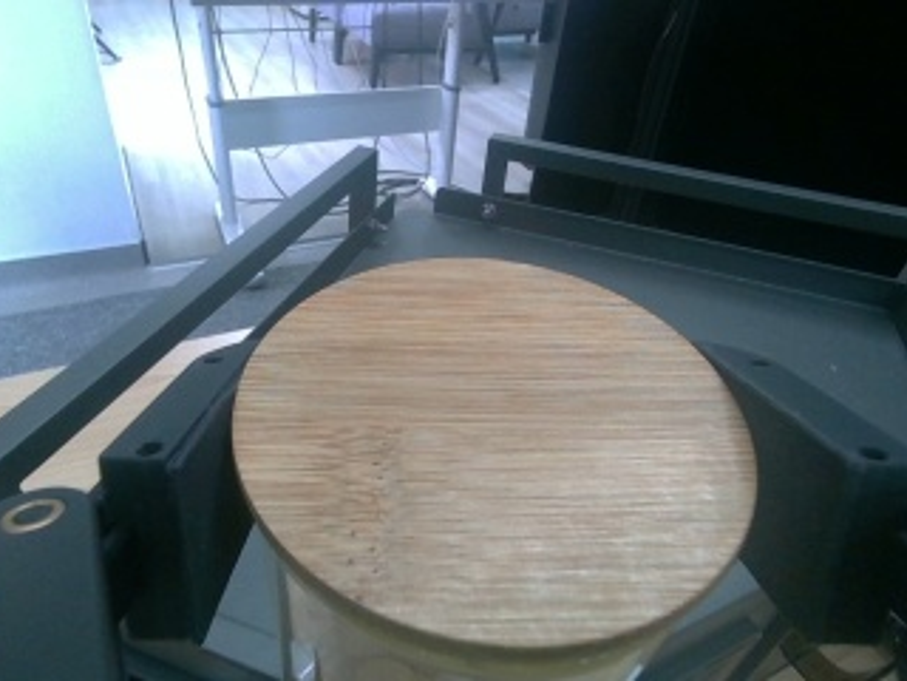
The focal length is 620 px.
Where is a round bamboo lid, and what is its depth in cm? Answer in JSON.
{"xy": [494, 452], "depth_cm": 7.4}
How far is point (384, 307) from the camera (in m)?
0.093
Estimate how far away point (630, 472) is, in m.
0.073
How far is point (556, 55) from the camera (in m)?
1.237
